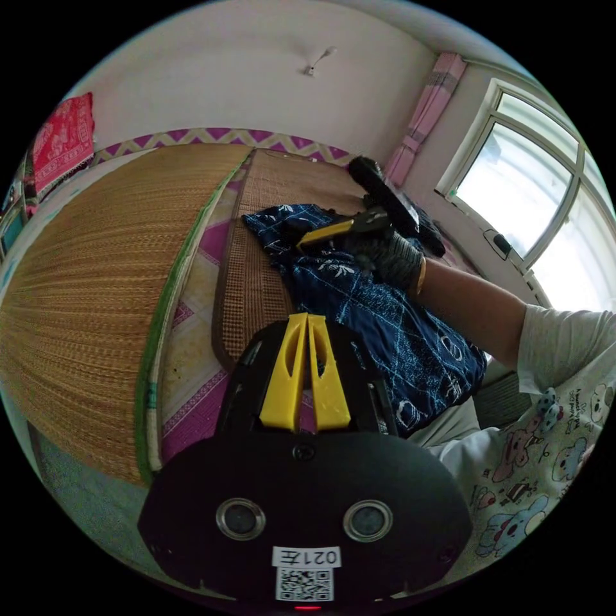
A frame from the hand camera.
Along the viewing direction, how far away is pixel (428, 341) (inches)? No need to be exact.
Somewhere near 15 in.

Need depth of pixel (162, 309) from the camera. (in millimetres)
Pixel (162, 309) sits about 221 mm away.

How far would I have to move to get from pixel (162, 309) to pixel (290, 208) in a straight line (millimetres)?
approx 466 mm

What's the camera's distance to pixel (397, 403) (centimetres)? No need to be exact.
27 cm.

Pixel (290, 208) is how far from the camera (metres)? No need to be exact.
Maybe 0.51 m.

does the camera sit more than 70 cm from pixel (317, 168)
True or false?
True.

